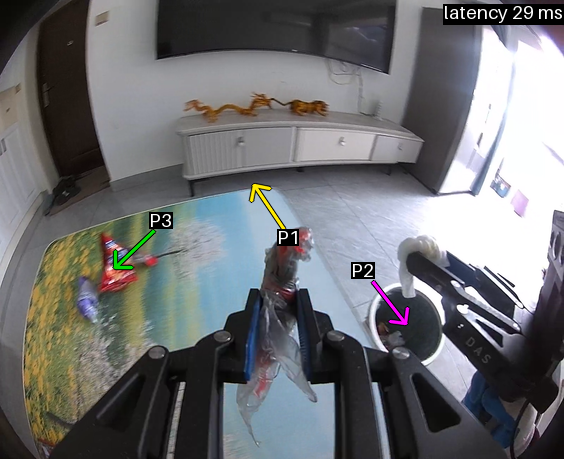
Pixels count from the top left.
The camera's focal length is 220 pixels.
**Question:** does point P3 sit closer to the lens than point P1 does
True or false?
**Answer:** true

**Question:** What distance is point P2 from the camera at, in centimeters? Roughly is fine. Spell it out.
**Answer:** fifty-six centimetres

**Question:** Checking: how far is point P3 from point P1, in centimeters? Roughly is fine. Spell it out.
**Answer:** one hundred twelve centimetres

